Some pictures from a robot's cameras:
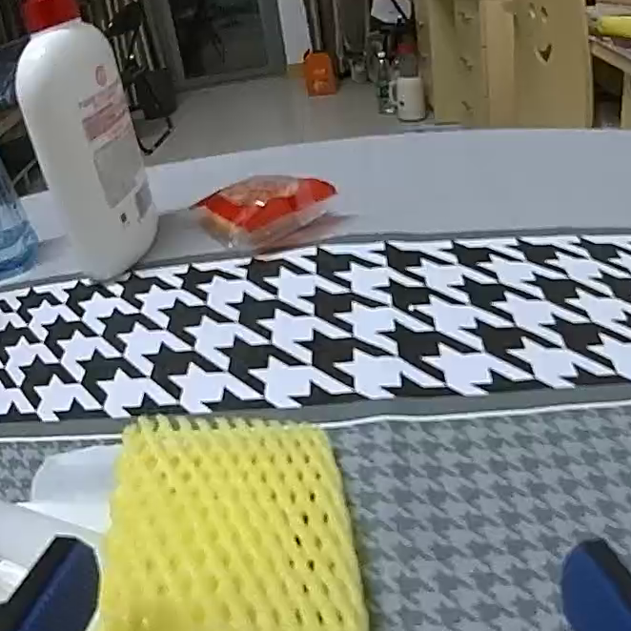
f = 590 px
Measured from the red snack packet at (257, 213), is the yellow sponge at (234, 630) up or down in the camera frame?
down
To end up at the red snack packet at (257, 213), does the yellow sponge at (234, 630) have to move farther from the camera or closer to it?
farther
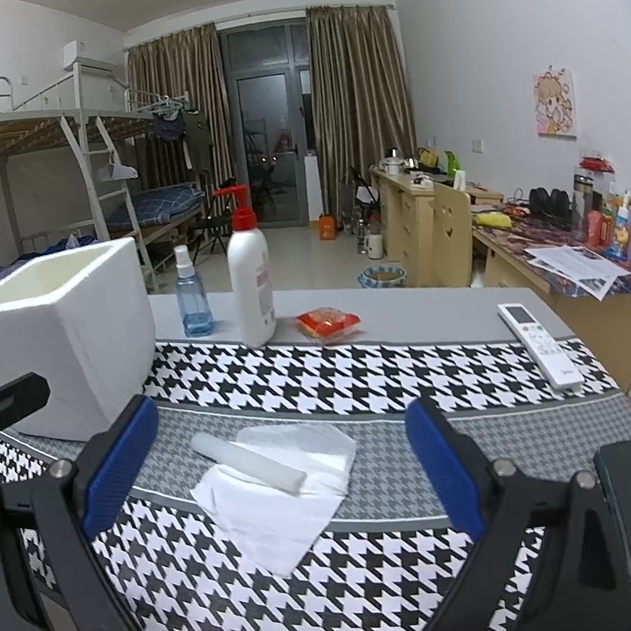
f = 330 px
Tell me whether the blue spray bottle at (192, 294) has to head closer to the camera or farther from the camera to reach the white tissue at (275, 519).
closer
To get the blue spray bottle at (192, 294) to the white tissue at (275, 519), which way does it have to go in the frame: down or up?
down
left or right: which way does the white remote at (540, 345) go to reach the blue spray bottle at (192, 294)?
left
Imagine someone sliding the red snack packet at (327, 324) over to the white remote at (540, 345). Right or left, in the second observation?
right
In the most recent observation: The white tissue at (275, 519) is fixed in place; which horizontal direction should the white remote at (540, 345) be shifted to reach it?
left
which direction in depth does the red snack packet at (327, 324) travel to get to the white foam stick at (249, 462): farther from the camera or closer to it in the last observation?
closer
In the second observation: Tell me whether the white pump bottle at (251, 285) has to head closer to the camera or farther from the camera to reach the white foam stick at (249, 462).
closer
